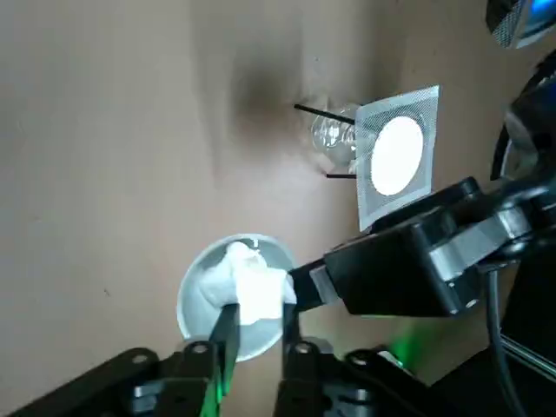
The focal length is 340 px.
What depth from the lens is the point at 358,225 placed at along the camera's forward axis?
52.6 cm

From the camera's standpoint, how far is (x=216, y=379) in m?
0.11

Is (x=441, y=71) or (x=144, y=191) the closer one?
(x=144, y=191)

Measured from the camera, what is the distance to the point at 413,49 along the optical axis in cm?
47.7

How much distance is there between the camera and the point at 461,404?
0.85m

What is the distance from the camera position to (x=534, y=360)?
0.91 m

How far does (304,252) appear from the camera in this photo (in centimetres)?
48.3

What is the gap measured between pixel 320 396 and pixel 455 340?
3.062ft

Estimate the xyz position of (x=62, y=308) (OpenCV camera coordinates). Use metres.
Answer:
(-0.218, 0.096, 0.337)

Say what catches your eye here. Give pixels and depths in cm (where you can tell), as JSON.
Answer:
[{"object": "crucible", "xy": [192, 306], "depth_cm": 18.2}, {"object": "modeling clay sample", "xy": [228, 275], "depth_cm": 15.2}, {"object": "mesh plate", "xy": [370, 201]}, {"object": "white disc", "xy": [396, 156], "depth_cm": 33.3}]

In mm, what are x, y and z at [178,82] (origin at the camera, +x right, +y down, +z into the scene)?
(-99, -128, 330)

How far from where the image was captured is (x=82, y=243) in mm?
327

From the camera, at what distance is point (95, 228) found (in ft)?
1.08

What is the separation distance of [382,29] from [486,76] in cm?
26.6

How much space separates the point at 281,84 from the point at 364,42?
13.6cm

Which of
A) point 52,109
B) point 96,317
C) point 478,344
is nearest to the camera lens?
point 52,109

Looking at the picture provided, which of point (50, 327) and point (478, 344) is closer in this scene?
point (50, 327)

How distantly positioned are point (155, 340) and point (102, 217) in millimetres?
166
